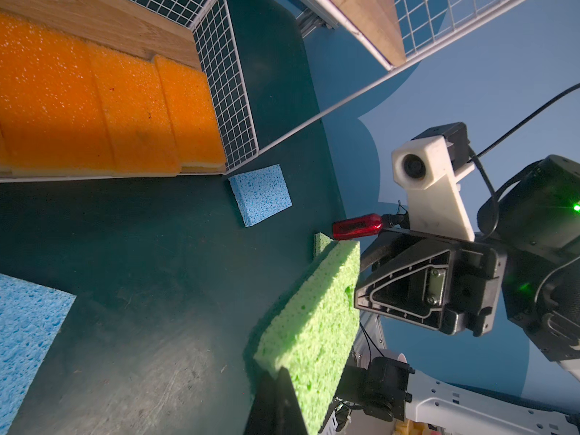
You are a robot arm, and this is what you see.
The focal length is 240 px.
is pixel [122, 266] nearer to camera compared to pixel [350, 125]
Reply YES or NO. YES.
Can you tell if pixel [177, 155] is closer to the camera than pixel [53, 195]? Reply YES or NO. NO.
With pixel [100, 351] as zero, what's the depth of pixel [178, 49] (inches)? Around 5.1 inches, I think.
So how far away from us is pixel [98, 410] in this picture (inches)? About 7.8 inches.
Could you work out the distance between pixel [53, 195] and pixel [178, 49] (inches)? ~9.3 inches
